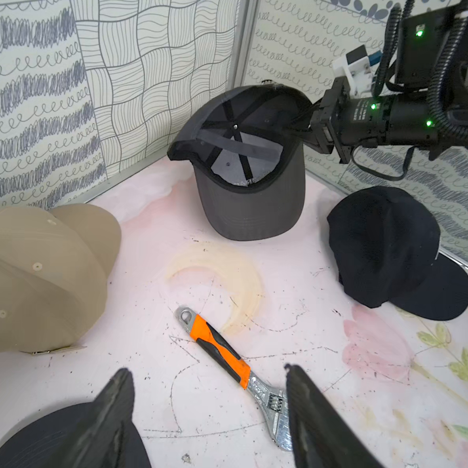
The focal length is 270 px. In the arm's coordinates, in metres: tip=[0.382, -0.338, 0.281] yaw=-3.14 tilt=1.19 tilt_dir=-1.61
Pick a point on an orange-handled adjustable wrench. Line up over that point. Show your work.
Orange-handled adjustable wrench: pixel (221, 354)
Spot straight below the gripper: (186, 447)
Gap right in the picture ≈ 0.040 m
Gap up in the picture ≈ 0.088 m
Picture right, in the arm's axes = (cos(yaw), sin(yaw)) = (cos(-3.14), sin(-3.14)) = (-1.000, -0.002)
Picture up, in the arm's axes = (-sin(yaw), cos(yaw)) = (0.002, -1.000)
Move = gap right × picture right + gap up × picture up = 0.040 × (-1.000, -0.002) + 0.088 × (0.002, -1.000) = (-0.040, -0.088) m
Goal = tip + move = (0.382, -0.338) + (-0.040, -0.088) = (0.342, -0.426) m
Length of the move = √((-0.040)² + (-0.088)²) = 0.097 m
Lined up already (within 0.02 m)? 0.097 ≥ 0.02, so no
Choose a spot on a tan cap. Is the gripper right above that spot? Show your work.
Tan cap: pixel (11, 280)
Spot straight below the gripper: (186, 447)
Gap right in the picture ≈ -0.191 m
Gap up in the picture ≈ 0.121 m
Picture right, in the arm's axes = (cos(yaw), sin(yaw)) = (cos(-3.14), sin(-3.14)) = (-1.000, -0.002)
Picture up, in the arm's axes = (-sin(yaw), cos(yaw)) = (0.002, -1.000)
Move = gap right × picture right + gap up × picture up = -0.191 × (-1.000, -0.002) + 0.121 × (0.002, -1.000) = (0.191, -0.121) m
Goal = tip + move = (0.382, -0.338) + (0.191, -0.121) = (0.573, -0.459) m
Length of the move = √(0.191² + (-0.121)²) = 0.226 m
Lined up (within 0.02 m)? 0.226 ≥ 0.02, so no
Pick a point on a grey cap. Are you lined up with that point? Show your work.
Grey cap: pixel (254, 214)
Spot straight below the gripper: (186, 447)
Gap right in the picture ≈ 0.092 m
Gap up in the picture ≈ 0.280 m
Picture right, in the arm's axes = (cos(yaw), sin(yaw)) = (cos(-3.14), sin(-3.14)) = (-1.000, -0.002)
Picture up, in the arm's axes = (-sin(yaw), cos(yaw)) = (0.002, -1.000)
Move = gap right × picture right + gap up × picture up = 0.092 × (-1.000, -0.002) + 0.280 × (0.002, -1.000) = (-0.091, -0.280) m
Goal = tip + move = (0.382, -0.338) + (-0.091, -0.280) = (0.291, -0.618) m
Length of the move = √((-0.091)² + (-0.280)²) = 0.294 m
Lined up (within 0.02 m)? 0.294 ≥ 0.02, so no
